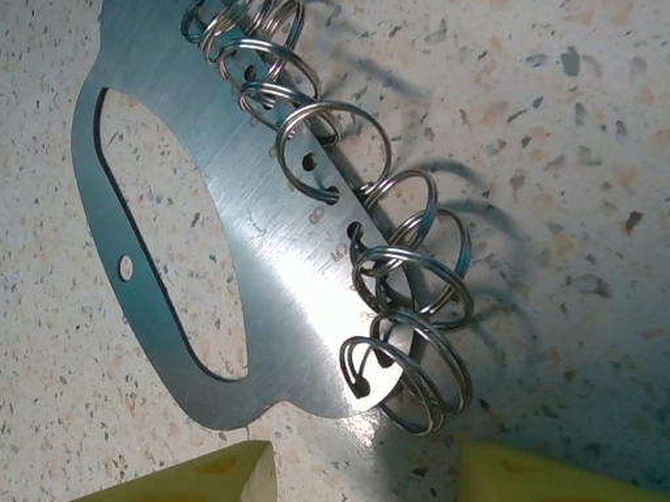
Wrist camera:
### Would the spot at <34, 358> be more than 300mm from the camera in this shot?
no

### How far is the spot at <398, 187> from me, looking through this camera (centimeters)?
~10.5cm

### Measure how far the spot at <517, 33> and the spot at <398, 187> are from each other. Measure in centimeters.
~3.5cm

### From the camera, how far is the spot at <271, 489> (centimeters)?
~9.0cm

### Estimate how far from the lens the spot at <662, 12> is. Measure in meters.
~0.080m

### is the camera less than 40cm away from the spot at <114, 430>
yes

